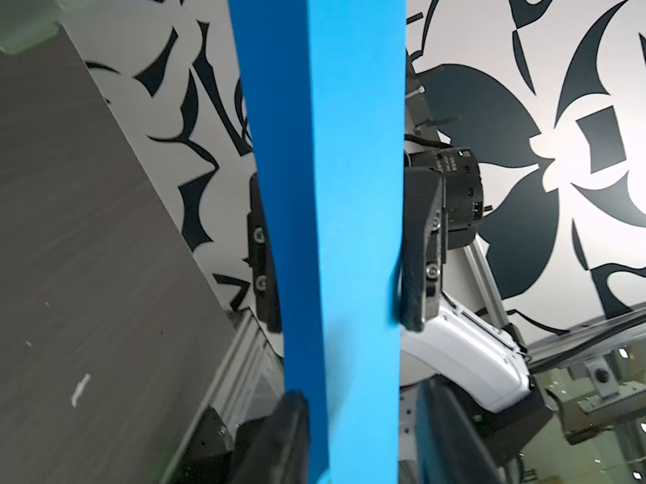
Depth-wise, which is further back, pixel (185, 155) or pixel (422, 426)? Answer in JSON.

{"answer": "pixel (185, 155)"}

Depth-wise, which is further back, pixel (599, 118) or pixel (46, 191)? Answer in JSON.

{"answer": "pixel (599, 118)"}

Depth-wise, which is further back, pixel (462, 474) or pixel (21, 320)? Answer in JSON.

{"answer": "pixel (21, 320)"}

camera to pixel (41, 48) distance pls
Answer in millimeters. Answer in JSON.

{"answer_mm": 580}

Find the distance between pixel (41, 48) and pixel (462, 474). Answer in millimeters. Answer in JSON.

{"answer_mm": 712}

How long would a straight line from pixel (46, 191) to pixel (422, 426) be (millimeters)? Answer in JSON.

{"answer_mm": 568}

